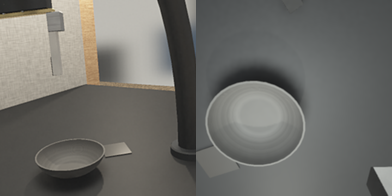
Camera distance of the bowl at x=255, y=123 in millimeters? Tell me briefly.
358 mm.
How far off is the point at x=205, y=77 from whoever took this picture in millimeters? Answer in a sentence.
The point at x=205, y=77 sits about 324 mm away.
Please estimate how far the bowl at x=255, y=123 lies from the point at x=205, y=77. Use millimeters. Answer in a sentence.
That's roughly 116 mm.
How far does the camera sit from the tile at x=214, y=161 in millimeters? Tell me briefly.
Approximately 391 mm.
